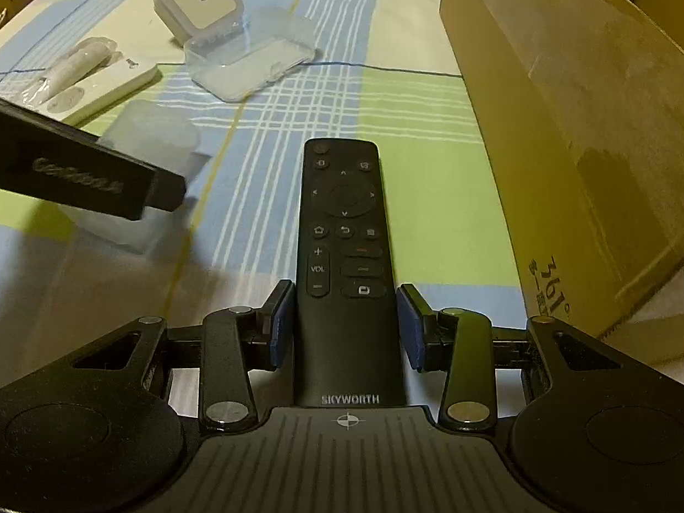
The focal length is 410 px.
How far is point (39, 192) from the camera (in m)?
0.089
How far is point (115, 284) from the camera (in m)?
0.170
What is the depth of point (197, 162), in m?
0.224
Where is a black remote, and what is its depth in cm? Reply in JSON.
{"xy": [342, 253], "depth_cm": 15.0}
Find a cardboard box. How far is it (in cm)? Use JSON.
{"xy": [595, 89], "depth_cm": 11.2}
